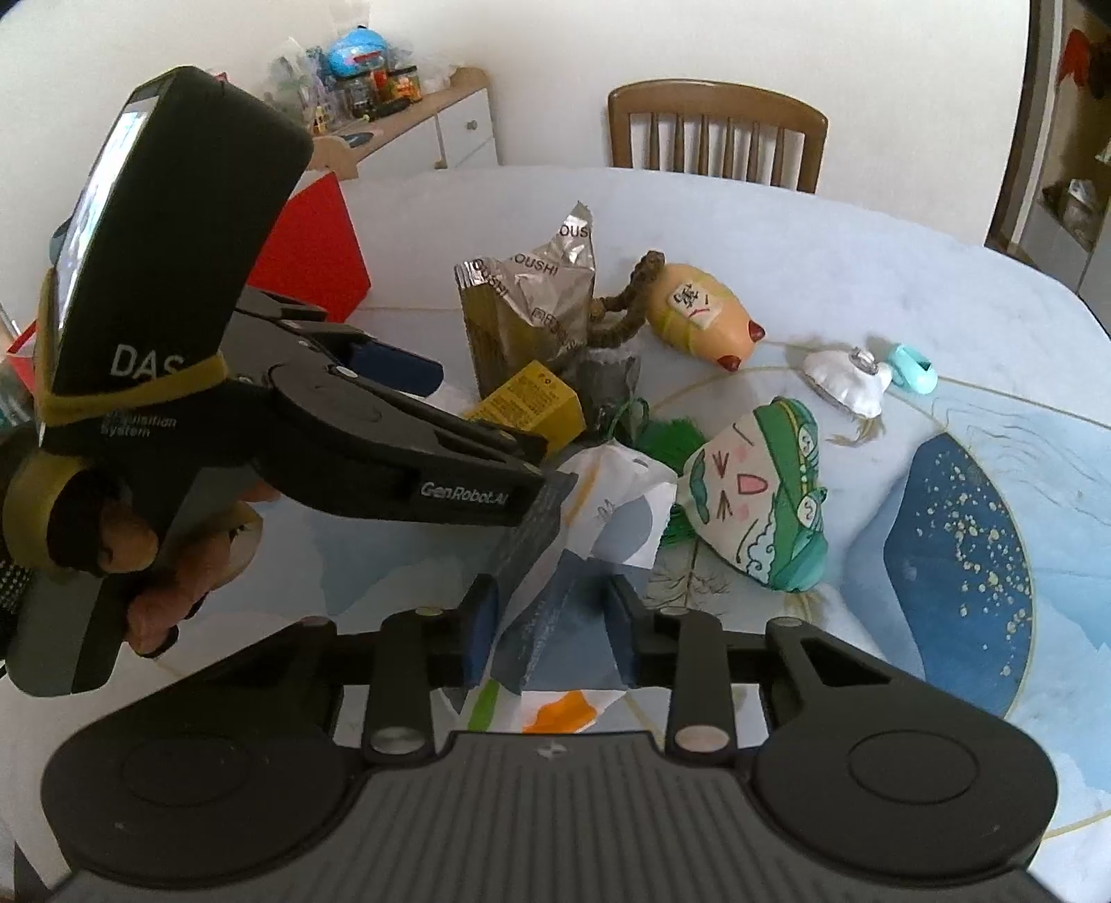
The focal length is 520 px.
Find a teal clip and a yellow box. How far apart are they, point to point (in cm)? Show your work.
Teal clip: pixel (912, 371), depth ≈ 25.9 cm
Yellow box: pixel (534, 399), depth ≈ 23.1 cm
Gap across the image ≈ 23.0 cm
Depth gap = 25.9 − 23.1 = 2.8 cm
Total distance = √(gap across the image² + depth gap²) = √(23.0² + 2.8²) = 23.2 cm
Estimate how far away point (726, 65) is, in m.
0.819
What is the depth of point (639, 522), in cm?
13.5
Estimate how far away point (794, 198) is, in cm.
45.3
